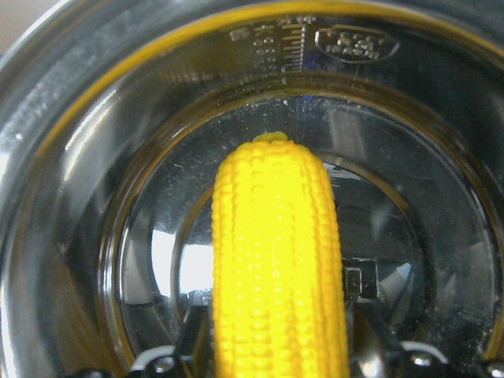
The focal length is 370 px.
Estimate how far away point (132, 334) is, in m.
0.189
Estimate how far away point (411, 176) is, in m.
0.183
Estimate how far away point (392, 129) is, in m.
0.176
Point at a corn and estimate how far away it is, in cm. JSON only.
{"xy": [280, 322], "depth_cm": 13.1}
